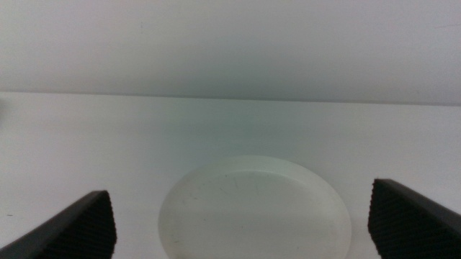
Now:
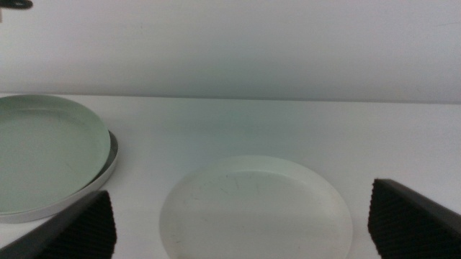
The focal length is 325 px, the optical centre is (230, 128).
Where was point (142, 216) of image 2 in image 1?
[141, 216]
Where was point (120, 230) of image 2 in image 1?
[120, 230]
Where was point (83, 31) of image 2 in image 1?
[81, 30]
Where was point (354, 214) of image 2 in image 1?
[353, 214]
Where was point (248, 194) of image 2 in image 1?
[247, 194]
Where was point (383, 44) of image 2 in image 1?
[382, 45]
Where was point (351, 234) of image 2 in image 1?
[351, 234]
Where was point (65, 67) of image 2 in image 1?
[63, 66]
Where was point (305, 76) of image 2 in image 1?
[303, 76]
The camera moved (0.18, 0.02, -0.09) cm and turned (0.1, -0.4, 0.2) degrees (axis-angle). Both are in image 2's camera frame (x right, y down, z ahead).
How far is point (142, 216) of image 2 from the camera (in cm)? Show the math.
Match in image 1: (141, 216)
Lens distortion: small
With the camera's turn undone = (141, 216) rotated by (-0.1, 0.4, -0.2) degrees = (144, 217)
Disparity in x = 144 - 142 = 2 px, too small to triangulate
Depth ~ 34.3 cm
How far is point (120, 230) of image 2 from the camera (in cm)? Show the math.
Match in image 1: (120, 230)
Lens distortion: small
With the camera's turn undone = (120, 230) rotated by (-0.1, 0.4, -0.2) degrees = (123, 231)
Disparity in x = 123 - 120 = 3 px, too small to triangulate
Depth ~ 32.6 cm
